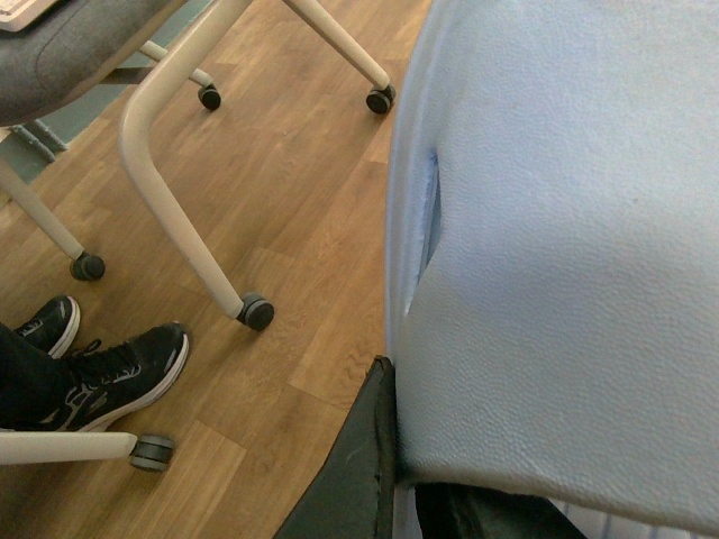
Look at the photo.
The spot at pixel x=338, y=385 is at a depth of 62 cm.
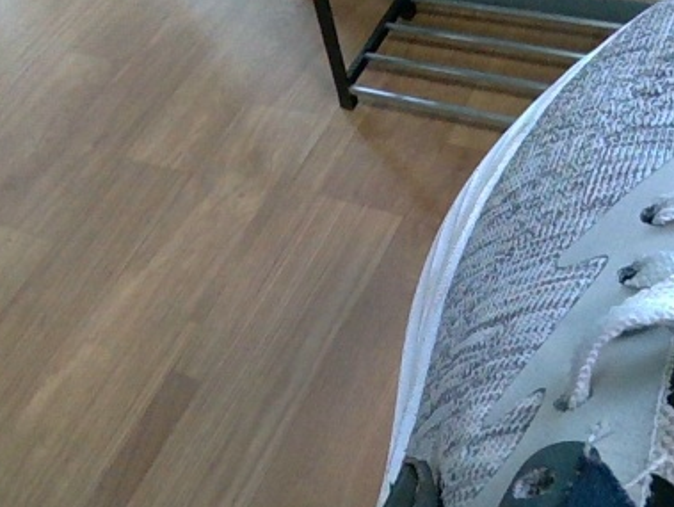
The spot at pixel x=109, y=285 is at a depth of 78 cm.
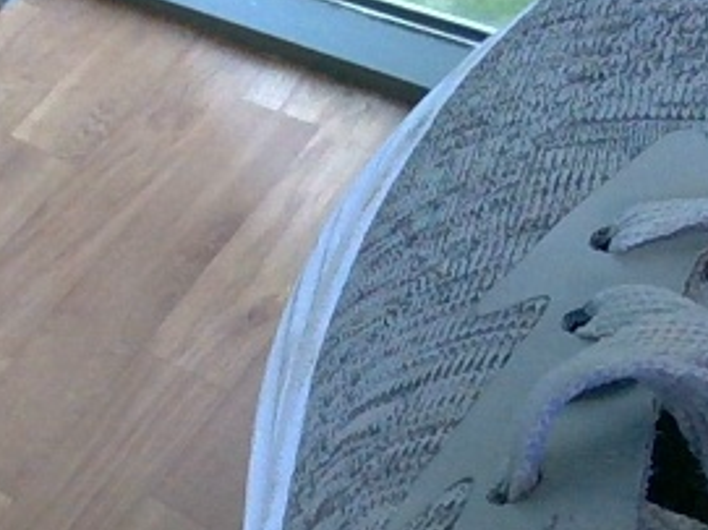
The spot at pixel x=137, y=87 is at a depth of 121 cm.
